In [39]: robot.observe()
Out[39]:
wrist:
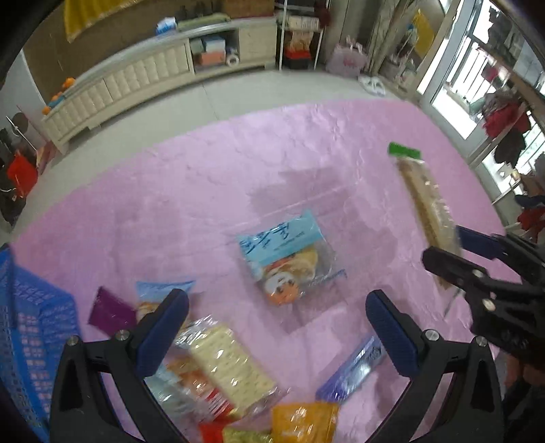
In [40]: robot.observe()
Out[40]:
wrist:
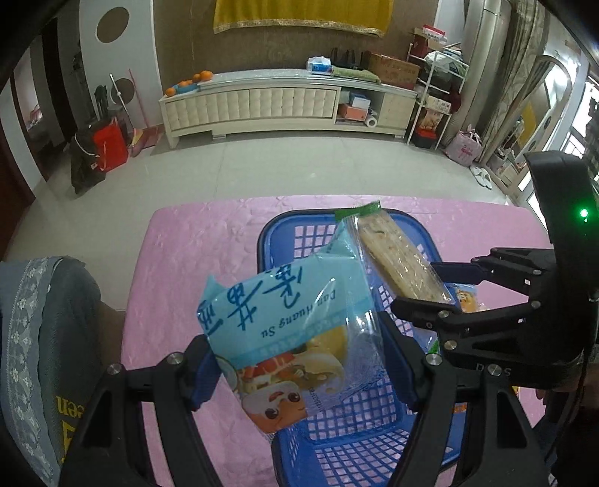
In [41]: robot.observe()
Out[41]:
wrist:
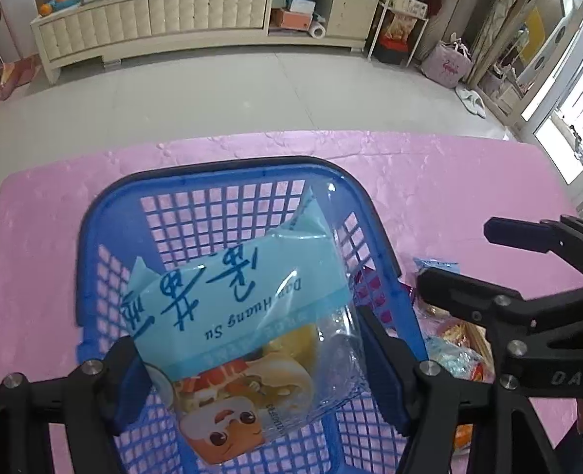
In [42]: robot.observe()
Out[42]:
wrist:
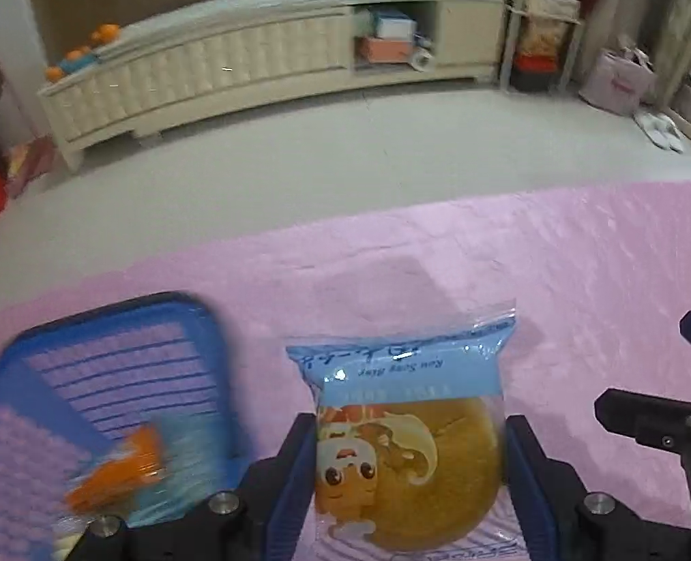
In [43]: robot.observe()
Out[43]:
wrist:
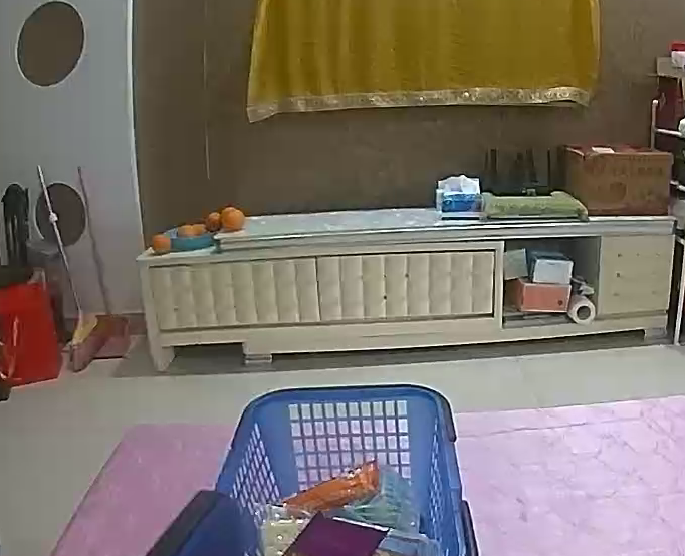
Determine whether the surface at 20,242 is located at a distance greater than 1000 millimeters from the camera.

yes

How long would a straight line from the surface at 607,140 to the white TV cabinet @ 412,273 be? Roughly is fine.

853 millimeters

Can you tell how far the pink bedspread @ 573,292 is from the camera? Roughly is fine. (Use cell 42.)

349 millimeters

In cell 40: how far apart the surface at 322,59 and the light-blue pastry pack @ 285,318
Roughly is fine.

1548 millimeters

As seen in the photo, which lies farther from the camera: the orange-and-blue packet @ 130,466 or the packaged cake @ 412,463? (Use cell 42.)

the orange-and-blue packet

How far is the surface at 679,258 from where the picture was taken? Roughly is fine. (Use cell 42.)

366 millimeters

